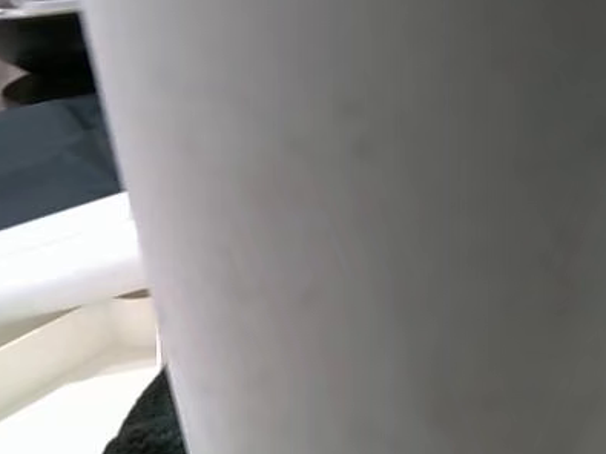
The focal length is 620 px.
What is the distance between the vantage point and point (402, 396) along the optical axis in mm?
50

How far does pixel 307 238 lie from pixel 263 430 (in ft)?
0.068

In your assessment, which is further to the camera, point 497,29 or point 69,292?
point 69,292

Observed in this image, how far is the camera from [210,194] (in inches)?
1.93

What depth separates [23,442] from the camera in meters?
0.275

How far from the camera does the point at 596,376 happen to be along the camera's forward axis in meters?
0.049

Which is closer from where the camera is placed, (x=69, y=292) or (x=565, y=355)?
(x=565, y=355)

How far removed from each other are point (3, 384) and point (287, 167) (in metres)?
0.292

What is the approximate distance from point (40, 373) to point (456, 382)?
29.4cm

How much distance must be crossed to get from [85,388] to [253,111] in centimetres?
28.8

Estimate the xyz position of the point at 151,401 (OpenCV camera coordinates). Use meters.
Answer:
(-0.018, 0.021, 0.075)

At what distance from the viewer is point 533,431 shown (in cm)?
5.1

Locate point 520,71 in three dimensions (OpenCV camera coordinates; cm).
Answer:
(1.4, -1.0, 4.0)

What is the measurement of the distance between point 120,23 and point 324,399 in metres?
0.034

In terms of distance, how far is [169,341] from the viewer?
0.200ft

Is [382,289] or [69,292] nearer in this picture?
[382,289]

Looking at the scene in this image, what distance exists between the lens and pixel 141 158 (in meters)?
0.052

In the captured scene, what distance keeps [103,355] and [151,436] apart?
266 millimetres

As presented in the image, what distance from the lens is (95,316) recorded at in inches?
12.44

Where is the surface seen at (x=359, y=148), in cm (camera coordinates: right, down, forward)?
(0.4, -0.5, 4.3)

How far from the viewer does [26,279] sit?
315mm
